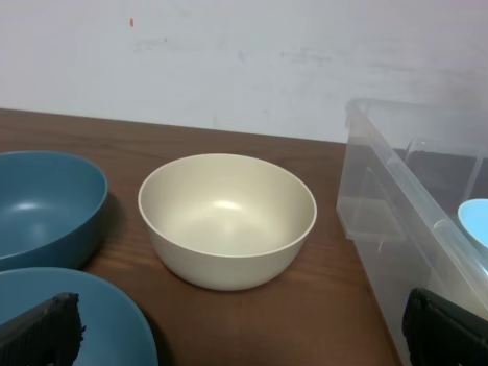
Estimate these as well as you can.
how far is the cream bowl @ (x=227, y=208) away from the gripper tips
Close to 30.5 cm.
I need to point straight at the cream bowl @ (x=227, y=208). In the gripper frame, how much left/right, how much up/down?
Go 1.0 cm left and 12.4 cm down.
